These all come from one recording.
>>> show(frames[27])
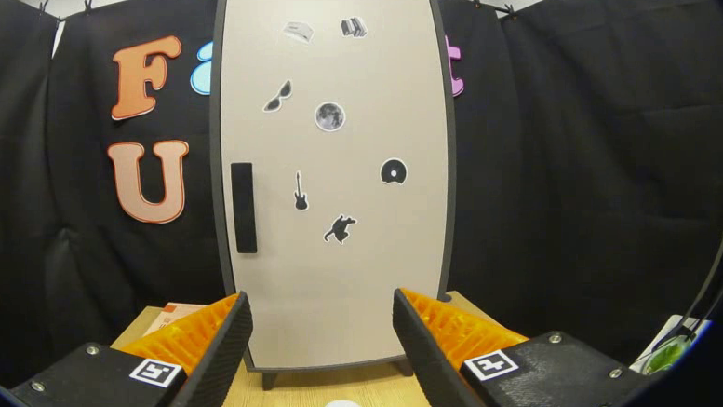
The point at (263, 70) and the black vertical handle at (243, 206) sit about 0.22 metres from each other.
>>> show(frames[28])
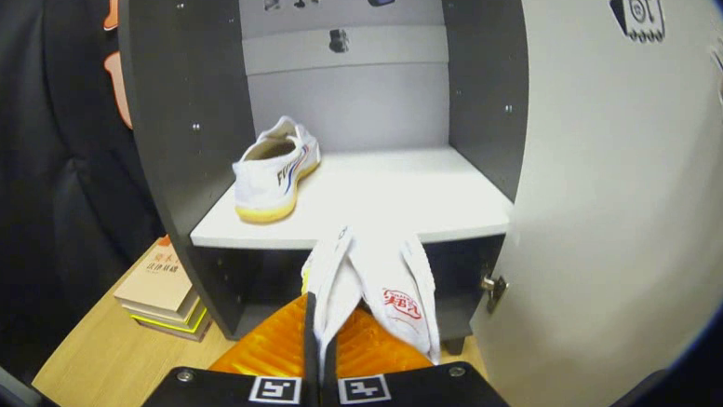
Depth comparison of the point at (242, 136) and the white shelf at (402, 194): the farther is the point at (242, 136).
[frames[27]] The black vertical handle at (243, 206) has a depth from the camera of 0.38 metres.
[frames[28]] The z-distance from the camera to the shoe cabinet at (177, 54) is 0.23 metres.
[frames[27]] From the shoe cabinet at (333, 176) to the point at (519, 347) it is 0.36 metres.
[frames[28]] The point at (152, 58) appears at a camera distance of 0.19 metres.
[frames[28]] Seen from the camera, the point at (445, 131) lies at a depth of 0.50 metres.
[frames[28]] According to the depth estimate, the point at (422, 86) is 0.46 metres from the camera.
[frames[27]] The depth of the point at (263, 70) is 0.36 metres.
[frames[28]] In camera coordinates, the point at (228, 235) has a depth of 0.27 metres.
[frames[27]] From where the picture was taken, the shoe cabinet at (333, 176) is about 0.41 metres away.
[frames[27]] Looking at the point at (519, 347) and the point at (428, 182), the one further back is the point at (428, 182).
